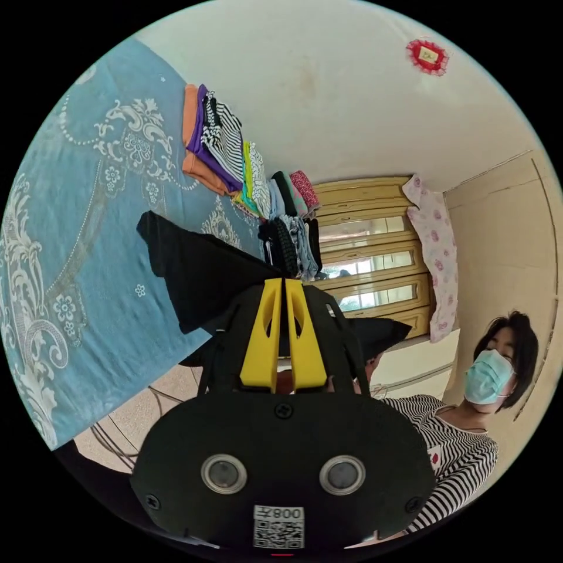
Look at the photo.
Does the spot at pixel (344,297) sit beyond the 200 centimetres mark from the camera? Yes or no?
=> no
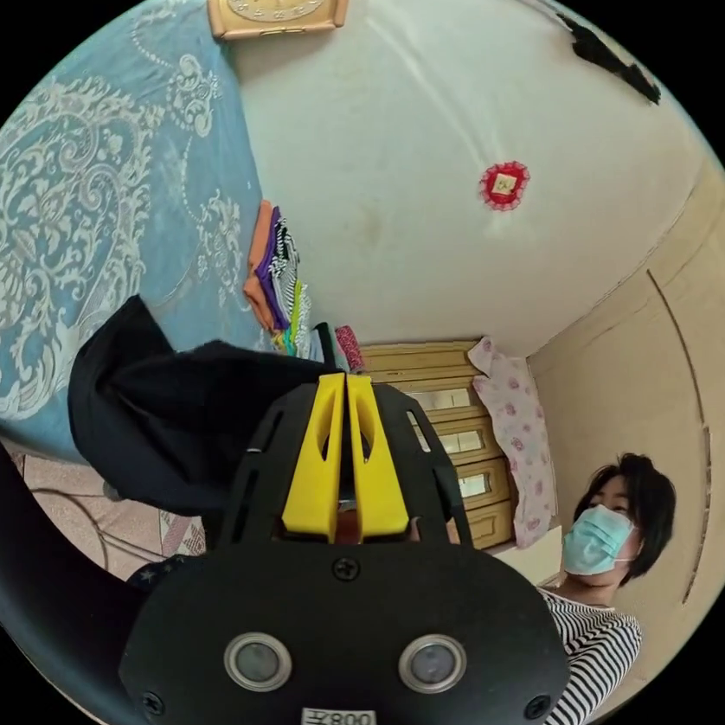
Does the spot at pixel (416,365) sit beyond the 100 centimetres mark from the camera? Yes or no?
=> yes
